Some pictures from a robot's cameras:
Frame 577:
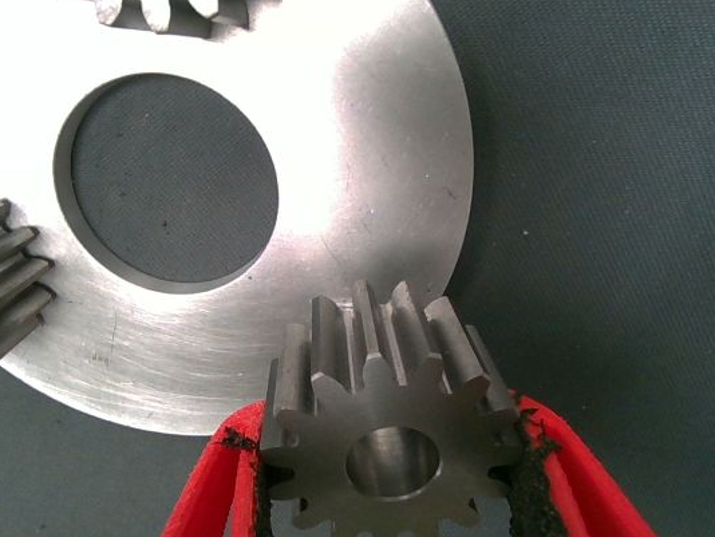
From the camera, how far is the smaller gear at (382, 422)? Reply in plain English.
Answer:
The range from the camera to the smaller gear at (382, 422) is 7.7 cm.
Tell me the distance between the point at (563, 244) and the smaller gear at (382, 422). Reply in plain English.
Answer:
A straight line from the point at (563, 244) to the smaller gear at (382, 422) would be 7.7 cm long.
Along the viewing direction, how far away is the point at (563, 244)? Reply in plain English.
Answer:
The range from the camera to the point at (563, 244) is 13.0 cm.
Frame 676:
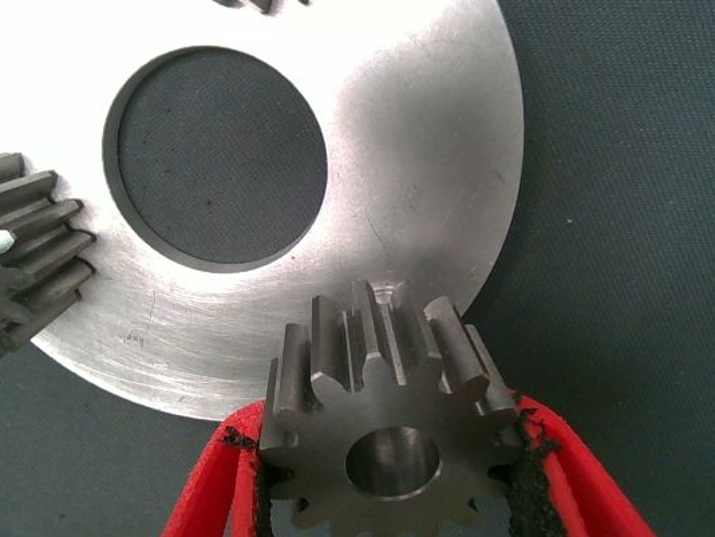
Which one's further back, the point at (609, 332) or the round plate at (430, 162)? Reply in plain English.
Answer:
Given the point at (609, 332) and the round plate at (430, 162), the farther one from the lens is the point at (609, 332).
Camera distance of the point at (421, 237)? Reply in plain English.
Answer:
The point at (421, 237) lies at roughly 12.1 cm from the camera.
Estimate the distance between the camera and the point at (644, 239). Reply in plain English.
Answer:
From the viewpoint of this photo, the point at (644, 239) is 13.1 cm away.
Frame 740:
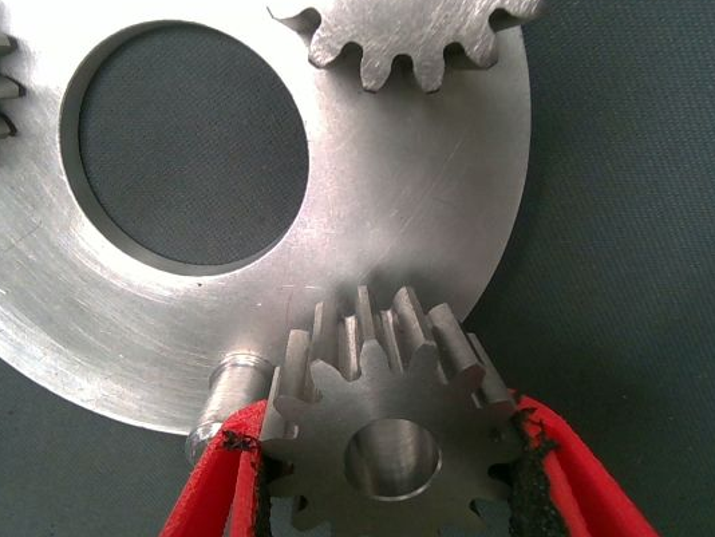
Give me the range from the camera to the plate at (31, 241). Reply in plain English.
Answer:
Looking through the camera, the plate at (31, 241) is about 11.1 cm away.
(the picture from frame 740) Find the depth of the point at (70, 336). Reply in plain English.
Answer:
The z-distance from the camera to the point at (70, 336) is 12.0 cm.
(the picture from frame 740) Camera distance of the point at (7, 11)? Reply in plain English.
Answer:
From the lens, the point at (7, 11) is about 9.4 cm away.
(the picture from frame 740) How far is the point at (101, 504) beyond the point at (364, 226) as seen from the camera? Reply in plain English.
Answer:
Along the optical axis, the point at (101, 504) is offset behind the point at (364, 226) by 3.7 cm.
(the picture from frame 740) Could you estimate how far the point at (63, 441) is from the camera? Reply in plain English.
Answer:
The z-distance from the camera to the point at (63, 441) is 13.9 cm.
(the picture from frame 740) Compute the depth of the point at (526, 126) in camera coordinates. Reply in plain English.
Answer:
Relative to the camera, the point at (526, 126) sits at a depth of 10.3 cm.
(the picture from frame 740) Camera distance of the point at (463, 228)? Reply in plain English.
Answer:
The point at (463, 228) lies at roughly 11.1 cm from the camera.
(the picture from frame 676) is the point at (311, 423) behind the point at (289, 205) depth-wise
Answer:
no
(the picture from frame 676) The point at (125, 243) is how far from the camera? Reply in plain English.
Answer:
The point at (125, 243) has a depth from the camera of 12.1 cm.
